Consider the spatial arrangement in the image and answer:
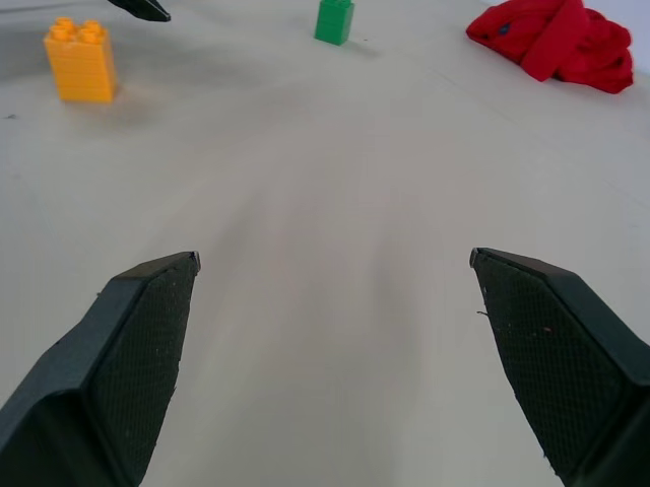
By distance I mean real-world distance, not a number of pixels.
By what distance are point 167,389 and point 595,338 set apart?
0.08 m

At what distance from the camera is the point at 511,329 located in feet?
0.28

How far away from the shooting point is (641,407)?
0.06 metres

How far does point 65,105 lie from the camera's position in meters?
0.25

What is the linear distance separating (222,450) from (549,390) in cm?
7.8

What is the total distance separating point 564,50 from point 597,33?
0.06 m

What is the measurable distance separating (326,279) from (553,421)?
11.9cm

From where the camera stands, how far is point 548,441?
2.79 inches

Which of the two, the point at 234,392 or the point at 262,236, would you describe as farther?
the point at 262,236

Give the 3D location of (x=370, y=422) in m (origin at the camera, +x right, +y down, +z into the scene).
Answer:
(0.017, 0.061, 0.135)

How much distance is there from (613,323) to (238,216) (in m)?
0.17

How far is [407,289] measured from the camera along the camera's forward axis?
18.4 centimetres

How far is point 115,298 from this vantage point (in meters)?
0.07

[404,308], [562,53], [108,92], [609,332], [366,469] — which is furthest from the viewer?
[562,53]

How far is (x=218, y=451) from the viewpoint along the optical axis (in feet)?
0.33

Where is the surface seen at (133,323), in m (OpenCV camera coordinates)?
(-0.031, 0.013, 0.066)

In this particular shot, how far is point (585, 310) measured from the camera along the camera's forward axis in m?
0.07

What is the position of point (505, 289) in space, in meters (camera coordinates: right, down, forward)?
(0.041, 0.011, 0.087)

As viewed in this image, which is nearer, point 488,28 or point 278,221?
point 278,221

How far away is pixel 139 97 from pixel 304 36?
0.738 ft

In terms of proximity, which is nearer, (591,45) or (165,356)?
(165,356)

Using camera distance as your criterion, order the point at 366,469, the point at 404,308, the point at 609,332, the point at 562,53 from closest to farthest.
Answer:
the point at 609,332
the point at 366,469
the point at 404,308
the point at 562,53

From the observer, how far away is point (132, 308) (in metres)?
0.07
